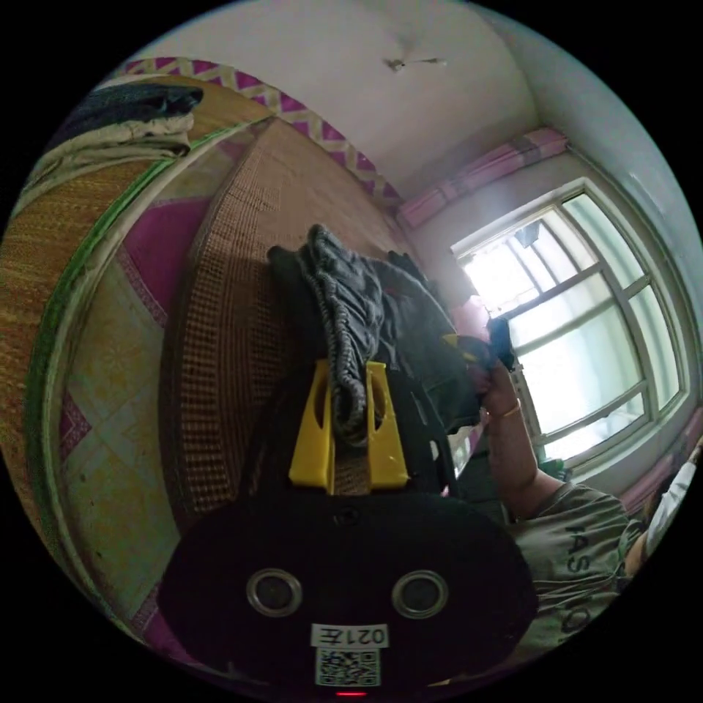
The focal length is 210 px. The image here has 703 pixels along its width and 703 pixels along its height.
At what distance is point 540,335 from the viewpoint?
1.67 meters

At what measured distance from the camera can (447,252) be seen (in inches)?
82.41

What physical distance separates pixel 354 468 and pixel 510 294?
2525 millimetres

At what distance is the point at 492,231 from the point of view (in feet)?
6.03

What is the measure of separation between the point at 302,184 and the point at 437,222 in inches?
86.66

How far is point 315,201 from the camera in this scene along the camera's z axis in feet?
2.00

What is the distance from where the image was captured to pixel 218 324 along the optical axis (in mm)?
217

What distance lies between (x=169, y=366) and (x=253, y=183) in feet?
1.60

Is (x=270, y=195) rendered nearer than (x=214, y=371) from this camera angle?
No

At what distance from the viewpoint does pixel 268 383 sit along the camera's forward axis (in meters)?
0.24

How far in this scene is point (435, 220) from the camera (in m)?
2.14

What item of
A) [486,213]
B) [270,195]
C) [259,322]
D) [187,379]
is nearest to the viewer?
[187,379]

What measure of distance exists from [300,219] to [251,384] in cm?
47.1

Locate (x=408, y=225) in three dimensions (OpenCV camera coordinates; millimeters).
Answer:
(686, -1696, 2314)

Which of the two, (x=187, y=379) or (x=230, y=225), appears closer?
(x=187, y=379)

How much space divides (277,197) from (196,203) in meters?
0.25

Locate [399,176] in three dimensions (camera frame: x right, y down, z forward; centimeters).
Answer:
(54.4, -225.7, 195.8)

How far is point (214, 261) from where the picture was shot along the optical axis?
235mm

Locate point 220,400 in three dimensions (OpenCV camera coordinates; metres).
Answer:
(-0.143, 0.046, 0.188)

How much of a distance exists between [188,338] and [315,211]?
1.959 feet

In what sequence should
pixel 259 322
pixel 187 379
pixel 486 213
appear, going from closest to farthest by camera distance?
1. pixel 187 379
2. pixel 259 322
3. pixel 486 213

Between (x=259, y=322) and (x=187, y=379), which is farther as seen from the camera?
(x=259, y=322)

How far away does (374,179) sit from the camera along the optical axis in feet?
6.47
